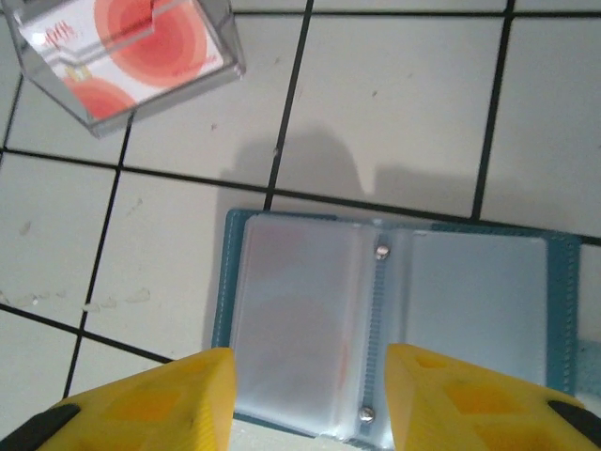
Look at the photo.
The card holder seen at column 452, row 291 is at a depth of 0.16m.
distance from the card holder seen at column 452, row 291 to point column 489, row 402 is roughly 0.09m
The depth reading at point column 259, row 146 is 0.20m.
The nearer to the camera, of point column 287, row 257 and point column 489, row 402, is point column 489, row 402.
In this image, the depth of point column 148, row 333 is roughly 0.20m.
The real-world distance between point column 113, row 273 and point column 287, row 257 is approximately 0.11m.
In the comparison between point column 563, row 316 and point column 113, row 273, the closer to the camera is point column 563, row 316.
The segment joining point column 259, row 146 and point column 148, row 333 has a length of 0.12m.
